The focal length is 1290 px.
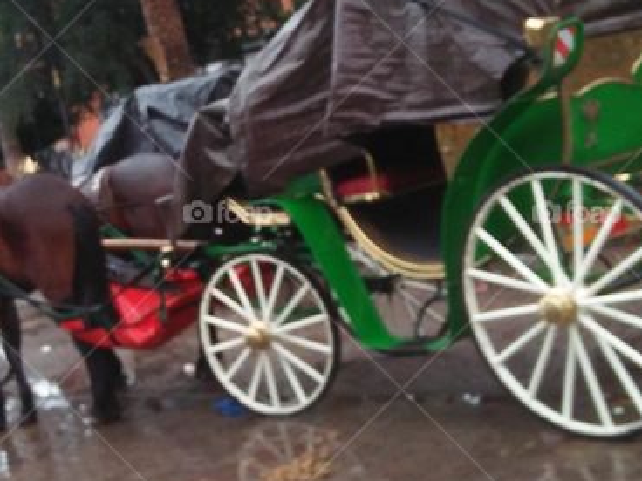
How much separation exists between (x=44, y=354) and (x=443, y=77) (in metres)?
6.58

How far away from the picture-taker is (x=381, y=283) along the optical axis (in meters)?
6.74

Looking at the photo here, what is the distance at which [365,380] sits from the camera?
7.64m

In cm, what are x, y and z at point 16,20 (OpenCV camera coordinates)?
(-643, -466, 2674)

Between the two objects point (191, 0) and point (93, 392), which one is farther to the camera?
point (191, 0)

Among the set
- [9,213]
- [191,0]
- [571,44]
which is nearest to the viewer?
[571,44]

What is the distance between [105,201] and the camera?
321 inches

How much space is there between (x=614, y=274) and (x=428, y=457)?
4.30ft

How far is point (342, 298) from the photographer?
637cm

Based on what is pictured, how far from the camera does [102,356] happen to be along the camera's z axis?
7.88m

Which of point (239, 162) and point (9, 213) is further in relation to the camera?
point (9, 213)

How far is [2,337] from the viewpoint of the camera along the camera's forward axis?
28.4ft

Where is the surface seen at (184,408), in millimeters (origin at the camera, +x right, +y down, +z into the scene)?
(-843, 1031, 7967)

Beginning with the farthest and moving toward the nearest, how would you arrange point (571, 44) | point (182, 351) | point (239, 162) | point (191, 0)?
point (191, 0) → point (182, 351) → point (239, 162) → point (571, 44)

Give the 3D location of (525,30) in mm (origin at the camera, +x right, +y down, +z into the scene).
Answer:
(794, -820, 5103)

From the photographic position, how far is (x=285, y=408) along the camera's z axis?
6977 millimetres

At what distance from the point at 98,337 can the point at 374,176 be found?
87.8 inches

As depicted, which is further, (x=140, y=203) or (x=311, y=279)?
(x=140, y=203)

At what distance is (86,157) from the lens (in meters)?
10.1

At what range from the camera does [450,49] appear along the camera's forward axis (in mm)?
5610

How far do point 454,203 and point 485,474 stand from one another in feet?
3.76

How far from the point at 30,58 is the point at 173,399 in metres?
20.7

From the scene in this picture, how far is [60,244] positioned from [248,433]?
1692 mm
